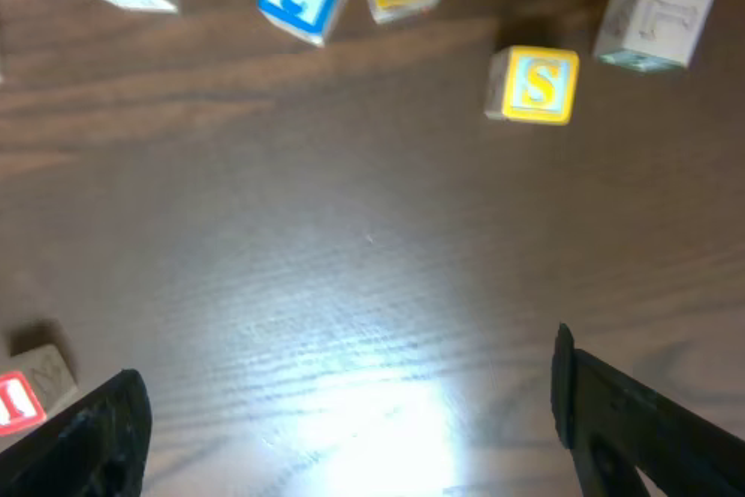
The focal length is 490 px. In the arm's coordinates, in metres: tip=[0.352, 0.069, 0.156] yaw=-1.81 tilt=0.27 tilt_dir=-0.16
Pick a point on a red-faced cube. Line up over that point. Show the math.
Red-faced cube: pixel (5, 397)
Where the gripper would land: (349, 241)
Error right in the picture ~ -0.177 m
Error up in the picture ~ -0.077 m
Picture right, in the arm's axes = (cos(yaw), sin(yaw)) = (cos(-1.81), sin(-1.81)) = (-0.237, -0.972)
Picture up, in the arm's axes = (-sin(yaw), cos(yaw)) = (0.972, -0.237)
Move = error right * picture right + error up * picture up = -0.177 * (-0.237, -0.972) + (-0.077) * (0.972, -0.237) = (-0.033, 0.190) m
New position = tip + move = (0.352, 0.069) + (-0.033, 0.190) = (0.319, 0.259) m
Length of the move = sqrt((-0.033)**2 + 0.190**2) = 0.193 m
Lined up before moving (within 0.02 m)? 0.193 >= 0.02, so no
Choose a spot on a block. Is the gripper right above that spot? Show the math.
Block: pixel (655, 12)
Where the gripper would land: (349, 241)
Error right in the picture ~ 0.129 m
Error up in the picture ~ 0.107 m
Picture right, in the arm's axes = (cos(yaw), sin(yaw)) = (cos(-1.81), sin(-1.81)) = (-0.237, -0.972)
Picture up, in the arm's axes = (-sin(yaw), cos(yaw)) = (0.972, -0.237)
Move = error right * picture right + error up * picture up = 0.129 * (-0.237, -0.972) + 0.107 * (0.972, -0.237) = (0.073, -0.151) m
New position = tip + move = (0.352, 0.069) + (0.073, -0.151) = (0.425, -0.082) m
Length of the move = sqrt(0.073**2 + (-0.151)**2) = 0.168 m
Lined up (within 0.02 m)? 0.168 >= 0.02, so no
